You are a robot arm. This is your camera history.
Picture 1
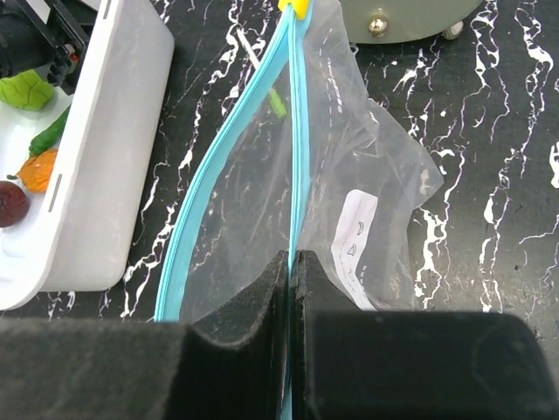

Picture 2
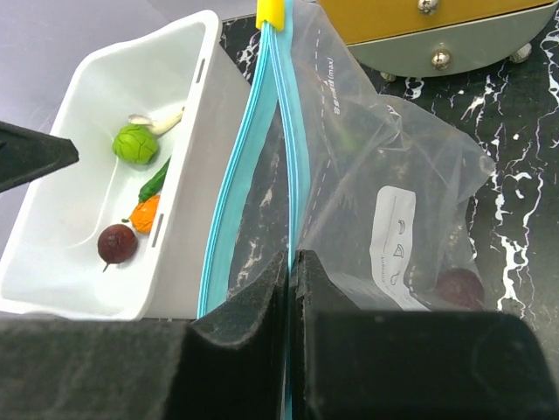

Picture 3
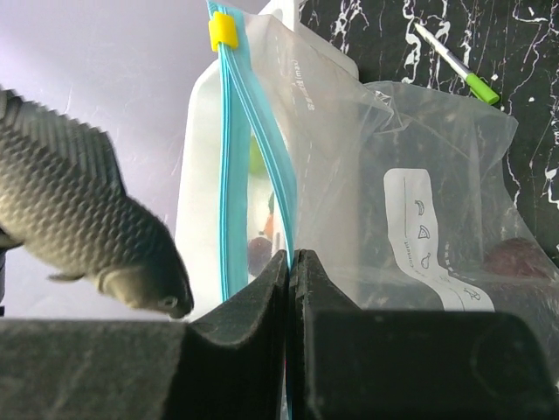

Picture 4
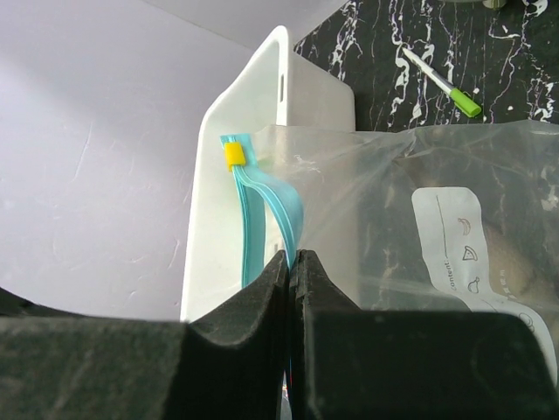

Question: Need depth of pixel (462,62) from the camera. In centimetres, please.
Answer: 40.4

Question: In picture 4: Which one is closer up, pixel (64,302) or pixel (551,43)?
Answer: pixel (551,43)

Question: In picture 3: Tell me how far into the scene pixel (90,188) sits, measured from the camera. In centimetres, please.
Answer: 19.1

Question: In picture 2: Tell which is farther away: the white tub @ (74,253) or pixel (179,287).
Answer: white tub @ (74,253)

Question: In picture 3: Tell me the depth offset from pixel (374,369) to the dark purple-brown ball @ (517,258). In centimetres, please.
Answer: 26.7

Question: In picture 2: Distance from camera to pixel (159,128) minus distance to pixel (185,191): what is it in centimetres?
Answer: 25.2

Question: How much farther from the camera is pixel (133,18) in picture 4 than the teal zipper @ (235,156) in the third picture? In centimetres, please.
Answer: 59.5

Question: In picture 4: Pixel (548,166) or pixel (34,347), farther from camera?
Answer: pixel (548,166)

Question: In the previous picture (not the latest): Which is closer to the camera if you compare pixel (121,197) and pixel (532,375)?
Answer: pixel (532,375)

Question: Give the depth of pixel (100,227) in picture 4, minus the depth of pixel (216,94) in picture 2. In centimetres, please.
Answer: 17.9

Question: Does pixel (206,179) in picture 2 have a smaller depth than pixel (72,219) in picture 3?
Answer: No.

